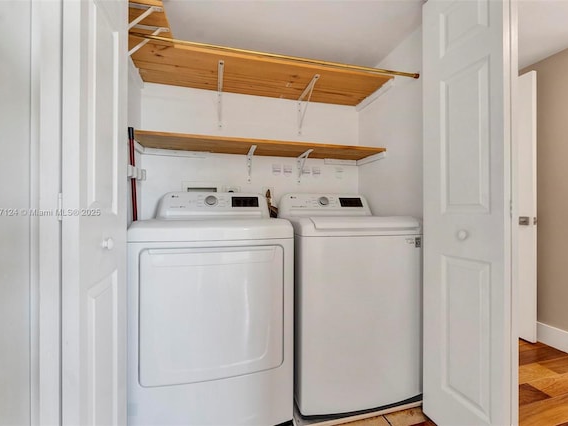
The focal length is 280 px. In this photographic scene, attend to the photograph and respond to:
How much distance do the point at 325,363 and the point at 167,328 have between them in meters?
0.73

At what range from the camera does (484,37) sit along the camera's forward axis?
1048 mm

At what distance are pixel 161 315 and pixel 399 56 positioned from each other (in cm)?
202

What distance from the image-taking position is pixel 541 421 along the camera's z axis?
4.22ft

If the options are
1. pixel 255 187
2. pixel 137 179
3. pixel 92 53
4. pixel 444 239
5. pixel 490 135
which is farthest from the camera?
pixel 255 187

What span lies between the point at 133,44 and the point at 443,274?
1.91 meters

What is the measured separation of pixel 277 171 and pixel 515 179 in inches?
58.3

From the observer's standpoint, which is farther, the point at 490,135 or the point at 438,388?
the point at 438,388

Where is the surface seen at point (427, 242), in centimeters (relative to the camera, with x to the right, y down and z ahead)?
(70, 14, 134)

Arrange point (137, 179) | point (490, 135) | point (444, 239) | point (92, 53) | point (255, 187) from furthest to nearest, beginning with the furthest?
point (255, 187) > point (137, 179) > point (444, 239) > point (490, 135) > point (92, 53)

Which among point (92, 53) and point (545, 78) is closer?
point (92, 53)

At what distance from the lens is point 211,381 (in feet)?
3.95

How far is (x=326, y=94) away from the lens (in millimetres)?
2089

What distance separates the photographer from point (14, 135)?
612mm

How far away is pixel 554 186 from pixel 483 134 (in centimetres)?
153

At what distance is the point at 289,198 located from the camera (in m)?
1.95

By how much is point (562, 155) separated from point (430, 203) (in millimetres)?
1478

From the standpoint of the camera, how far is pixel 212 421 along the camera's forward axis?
3.95ft

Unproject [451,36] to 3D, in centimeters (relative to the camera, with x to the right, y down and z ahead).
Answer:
(74, -78, 122)

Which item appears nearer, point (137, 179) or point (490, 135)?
point (490, 135)

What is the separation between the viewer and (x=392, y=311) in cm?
139

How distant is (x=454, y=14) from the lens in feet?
3.93

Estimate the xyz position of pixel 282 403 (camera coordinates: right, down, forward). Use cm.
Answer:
(-1, 88, 130)
